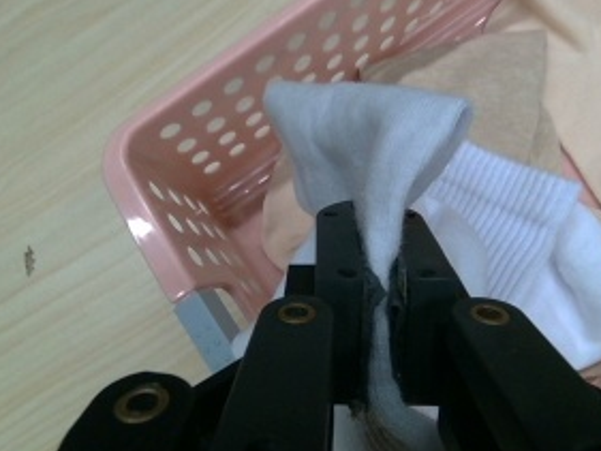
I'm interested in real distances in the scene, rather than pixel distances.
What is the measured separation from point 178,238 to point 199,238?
2.1cm

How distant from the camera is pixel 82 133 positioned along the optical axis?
0.268 metres

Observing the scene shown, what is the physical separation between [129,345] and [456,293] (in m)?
0.209

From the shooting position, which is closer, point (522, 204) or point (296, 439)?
point (296, 439)

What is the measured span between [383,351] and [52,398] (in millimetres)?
227

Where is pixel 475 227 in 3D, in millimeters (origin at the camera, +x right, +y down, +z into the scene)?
(72, 1, 187)

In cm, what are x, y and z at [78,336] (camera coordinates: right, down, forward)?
(-11.7, 5.9, 25.1)

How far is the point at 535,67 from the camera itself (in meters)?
0.210

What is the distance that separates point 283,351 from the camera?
0.214 feet

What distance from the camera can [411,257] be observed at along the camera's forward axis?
0.089 metres

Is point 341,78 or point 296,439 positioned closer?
point 296,439

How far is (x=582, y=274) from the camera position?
0.190m

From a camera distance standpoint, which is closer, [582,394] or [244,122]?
[582,394]

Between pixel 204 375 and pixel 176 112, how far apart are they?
0.134m

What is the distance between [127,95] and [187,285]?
0.156m

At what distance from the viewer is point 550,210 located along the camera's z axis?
0.172 metres

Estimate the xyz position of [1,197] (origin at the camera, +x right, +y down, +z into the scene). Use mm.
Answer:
(-169, -16, 270)

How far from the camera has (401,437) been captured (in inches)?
3.26

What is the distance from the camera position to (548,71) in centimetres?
22.7

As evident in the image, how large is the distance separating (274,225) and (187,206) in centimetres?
4.9

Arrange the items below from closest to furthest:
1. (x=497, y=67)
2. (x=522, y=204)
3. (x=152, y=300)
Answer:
(x=522, y=204) < (x=497, y=67) < (x=152, y=300)

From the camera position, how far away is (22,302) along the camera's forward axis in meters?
0.259

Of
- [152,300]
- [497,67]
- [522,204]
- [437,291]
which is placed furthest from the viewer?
[152,300]
